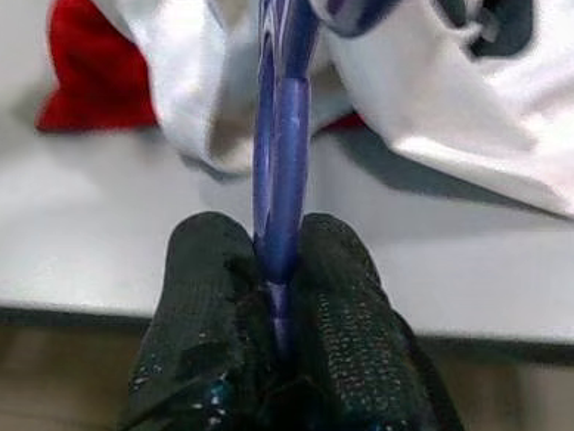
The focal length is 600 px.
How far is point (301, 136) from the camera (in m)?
0.081
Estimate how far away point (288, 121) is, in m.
0.081
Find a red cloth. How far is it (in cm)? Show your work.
Location: (102, 93)
Opposite edges: (95, 8), (95, 129)
Size in pixels = 129 - 8 = 121 px
True size ≈ 6.8 cm
Depth = focal length × true size / size in pixels = 600 × 6.8 / 121 = 33.7 cm
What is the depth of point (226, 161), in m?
0.290
